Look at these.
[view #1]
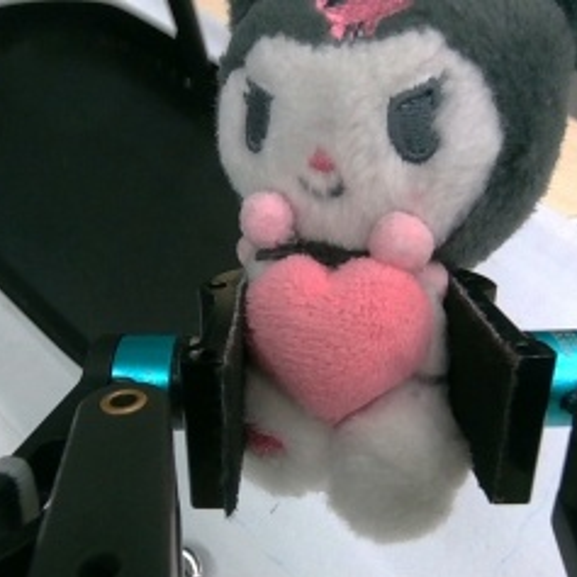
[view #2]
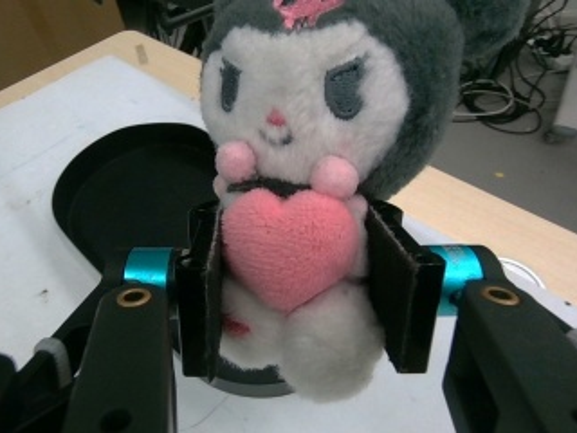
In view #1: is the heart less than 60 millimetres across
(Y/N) Y
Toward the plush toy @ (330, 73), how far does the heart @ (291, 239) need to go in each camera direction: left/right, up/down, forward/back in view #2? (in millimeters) 8 millimetres to the right, 35 millimetres up and 1 millimetre back
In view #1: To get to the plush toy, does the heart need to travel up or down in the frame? up
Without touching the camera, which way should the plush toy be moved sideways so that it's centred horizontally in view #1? left
